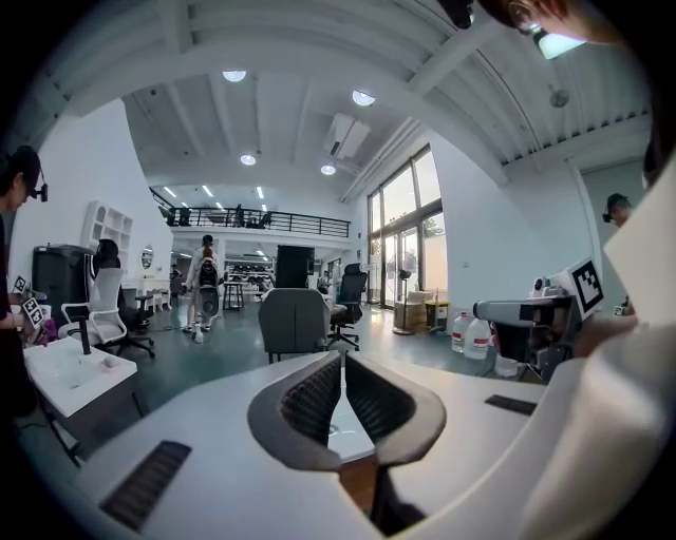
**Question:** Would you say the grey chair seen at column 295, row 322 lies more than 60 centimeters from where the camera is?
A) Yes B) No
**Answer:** A

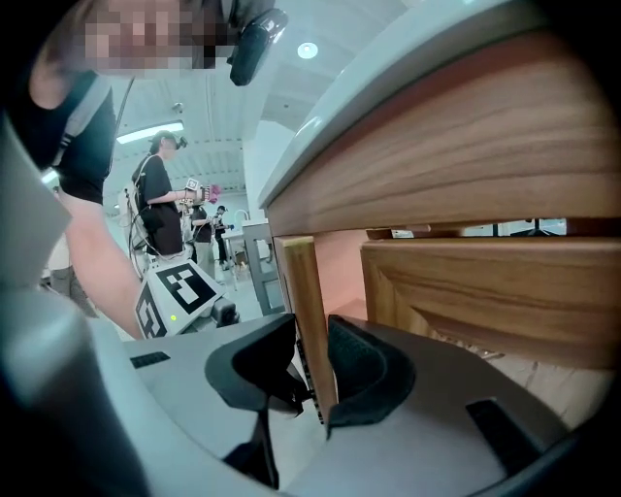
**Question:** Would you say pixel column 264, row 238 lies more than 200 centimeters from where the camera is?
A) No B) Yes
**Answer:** A

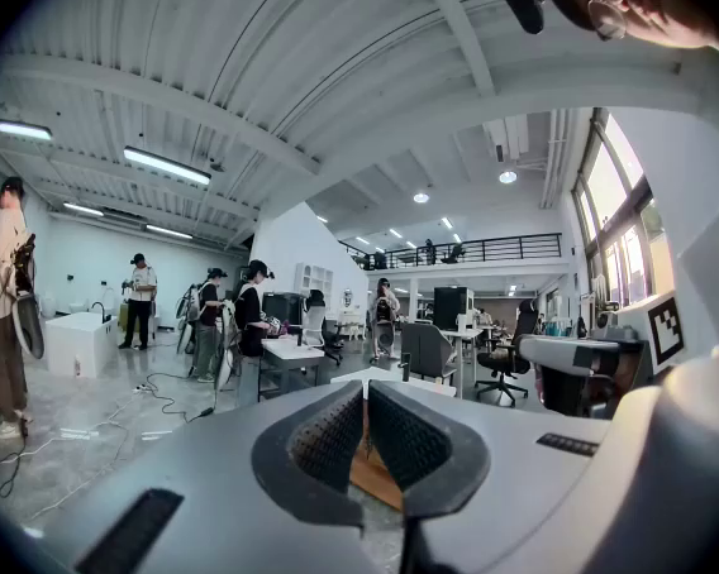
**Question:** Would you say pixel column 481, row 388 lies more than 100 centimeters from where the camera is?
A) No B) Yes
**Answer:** B

